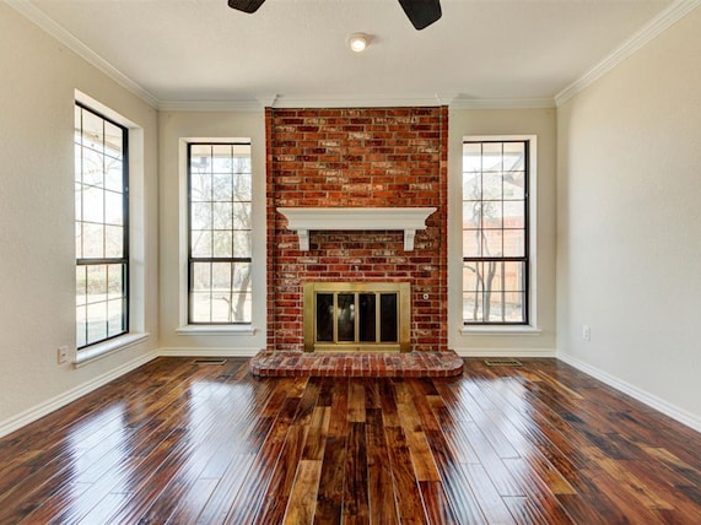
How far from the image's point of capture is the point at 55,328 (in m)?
2.61

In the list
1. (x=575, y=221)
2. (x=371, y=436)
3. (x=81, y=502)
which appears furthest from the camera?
(x=575, y=221)

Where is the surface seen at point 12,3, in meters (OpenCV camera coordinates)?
(-2.04, -1.57, 2.27)

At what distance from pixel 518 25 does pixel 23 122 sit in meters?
3.30

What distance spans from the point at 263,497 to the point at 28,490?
3.53 ft

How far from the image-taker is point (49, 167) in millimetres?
2551

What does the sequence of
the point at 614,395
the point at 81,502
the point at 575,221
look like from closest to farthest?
the point at 81,502
the point at 614,395
the point at 575,221

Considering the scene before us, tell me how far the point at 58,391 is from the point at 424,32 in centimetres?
361

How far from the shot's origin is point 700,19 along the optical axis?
223 cm

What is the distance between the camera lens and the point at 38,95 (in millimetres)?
2473

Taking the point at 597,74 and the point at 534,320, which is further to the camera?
the point at 534,320

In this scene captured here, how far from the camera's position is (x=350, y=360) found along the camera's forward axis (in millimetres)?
3452

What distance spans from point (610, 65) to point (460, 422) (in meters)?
3.04

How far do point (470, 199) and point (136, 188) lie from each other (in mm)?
3383

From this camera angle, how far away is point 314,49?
2.87 meters

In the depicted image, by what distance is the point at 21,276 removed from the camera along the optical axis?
7.71ft

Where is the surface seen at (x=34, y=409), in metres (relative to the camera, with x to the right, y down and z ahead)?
(-2.03, 0.95, 2.42)

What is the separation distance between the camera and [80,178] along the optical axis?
302cm

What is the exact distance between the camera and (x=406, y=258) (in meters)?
3.84

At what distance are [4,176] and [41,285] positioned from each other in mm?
715

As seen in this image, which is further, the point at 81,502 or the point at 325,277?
the point at 325,277

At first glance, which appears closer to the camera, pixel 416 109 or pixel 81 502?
pixel 81 502

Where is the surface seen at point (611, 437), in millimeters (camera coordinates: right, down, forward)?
(1526, 1020, 2152)
